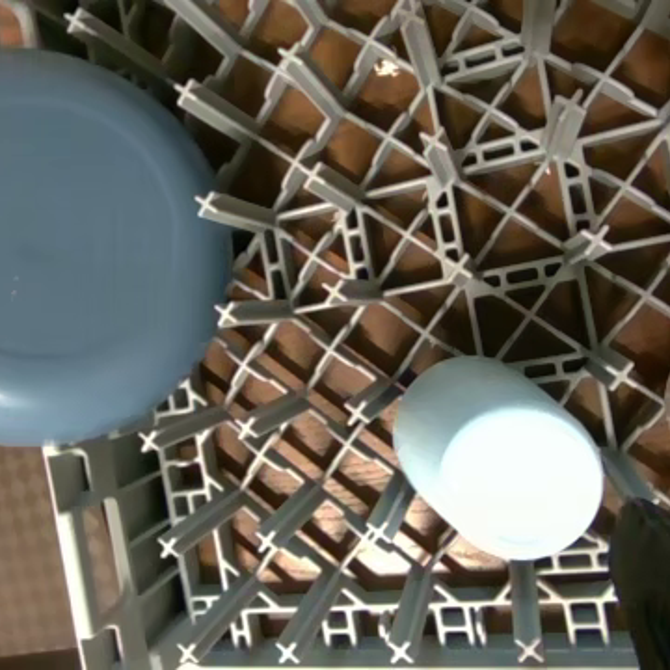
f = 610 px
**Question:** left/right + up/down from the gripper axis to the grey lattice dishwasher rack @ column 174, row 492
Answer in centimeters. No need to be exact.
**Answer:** 8 centimeters to the left / 18 centimeters down.

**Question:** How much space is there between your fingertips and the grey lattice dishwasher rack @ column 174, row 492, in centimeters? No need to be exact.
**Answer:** Approx. 30 centimeters.

